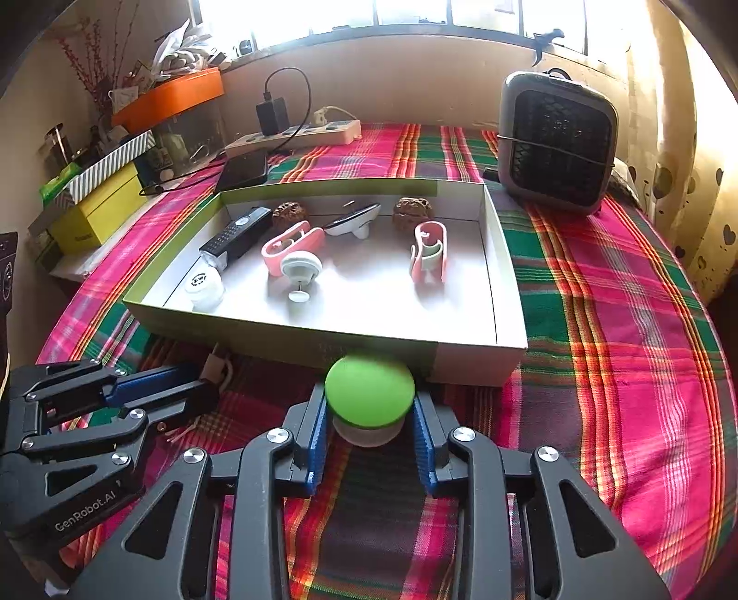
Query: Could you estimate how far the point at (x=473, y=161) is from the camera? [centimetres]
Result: 31.7 centimetres
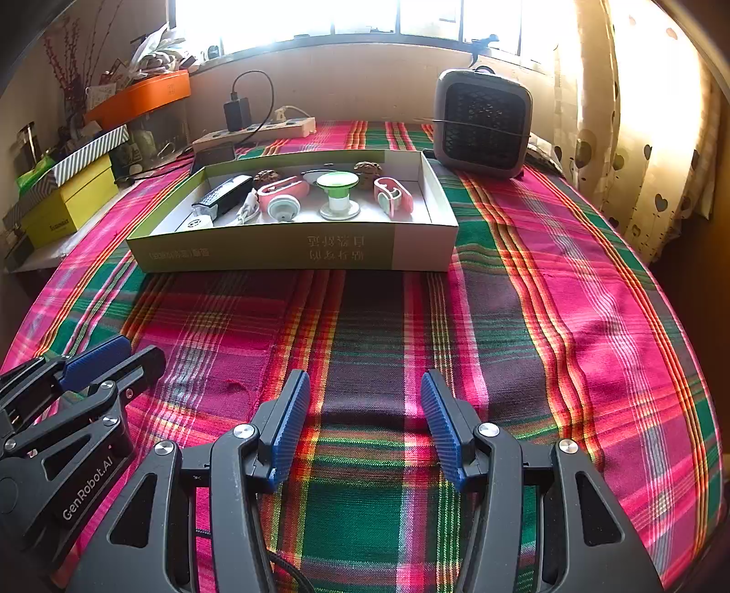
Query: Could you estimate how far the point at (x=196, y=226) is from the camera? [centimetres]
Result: 18.9 centimetres
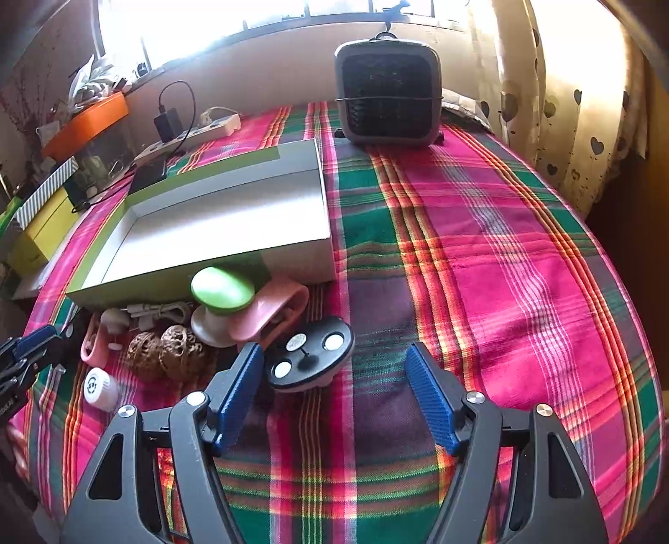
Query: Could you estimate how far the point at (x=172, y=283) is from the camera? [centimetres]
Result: 14.3 centimetres
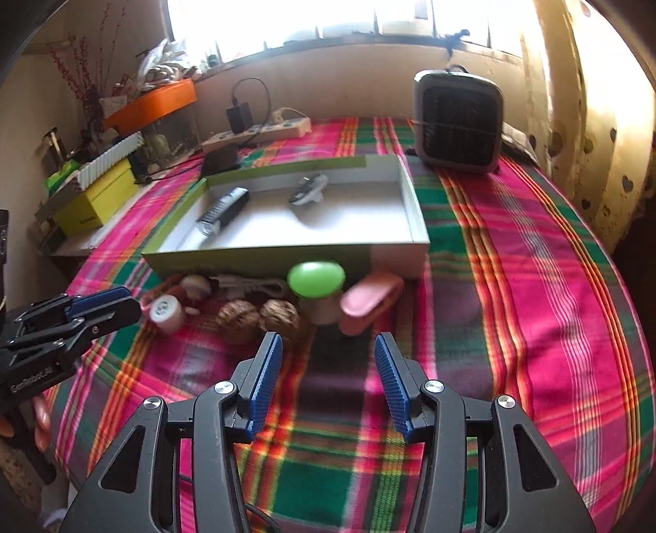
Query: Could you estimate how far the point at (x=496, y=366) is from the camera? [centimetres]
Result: 12.1 centimetres
